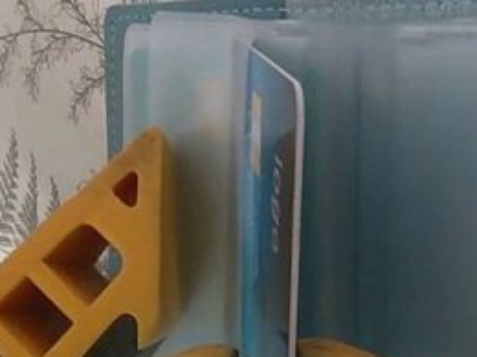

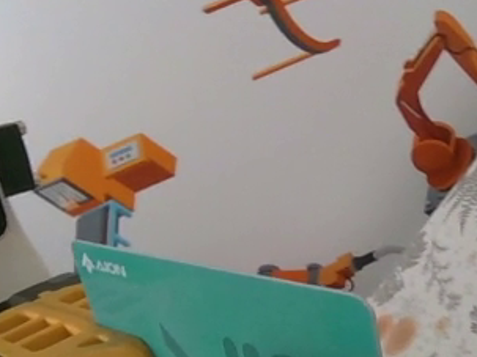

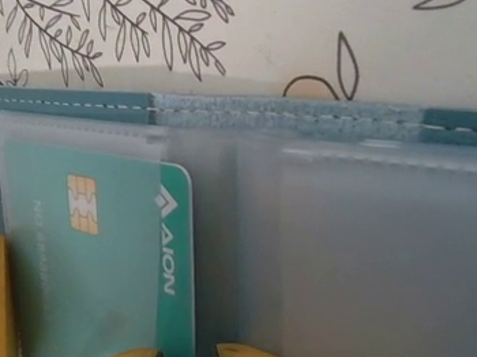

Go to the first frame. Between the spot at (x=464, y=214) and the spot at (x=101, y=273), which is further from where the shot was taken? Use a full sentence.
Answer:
When the spot at (x=101, y=273) and the spot at (x=464, y=214) are compared by camera distance, the farther is the spot at (x=101, y=273).
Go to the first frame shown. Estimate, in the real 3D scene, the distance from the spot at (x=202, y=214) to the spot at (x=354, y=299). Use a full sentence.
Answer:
Measured point to point, the spot at (x=202, y=214) and the spot at (x=354, y=299) are 0.041 m apart.
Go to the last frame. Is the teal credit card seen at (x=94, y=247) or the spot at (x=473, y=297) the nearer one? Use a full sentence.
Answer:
The teal credit card seen at (x=94, y=247) and the spot at (x=473, y=297) differ in depth, and the closer of them is the spot at (x=473, y=297).
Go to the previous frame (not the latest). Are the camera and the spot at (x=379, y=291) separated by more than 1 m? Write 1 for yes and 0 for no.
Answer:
0
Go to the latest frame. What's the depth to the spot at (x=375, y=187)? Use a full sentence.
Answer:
From where the picture was taken, the spot at (x=375, y=187) is about 0.075 m away.
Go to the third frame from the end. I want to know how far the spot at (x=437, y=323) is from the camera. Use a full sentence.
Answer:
The depth of the spot at (x=437, y=323) is 0.106 m.
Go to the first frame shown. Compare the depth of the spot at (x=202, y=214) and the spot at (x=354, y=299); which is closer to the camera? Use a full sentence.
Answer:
Comparing the spot at (x=202, y=214) with the spot at (x=354, y=299), the nearer to the camera is the spot at (x=354, y=299).
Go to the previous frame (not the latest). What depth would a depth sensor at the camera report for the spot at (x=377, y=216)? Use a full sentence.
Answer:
From the look of it, the spot at (x=377, y=216) is 0.714 m from the camera.
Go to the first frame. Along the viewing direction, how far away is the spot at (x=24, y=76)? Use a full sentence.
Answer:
In camera coordinates, the spot at (x=24, y=76) has a depth of 0.207 m.
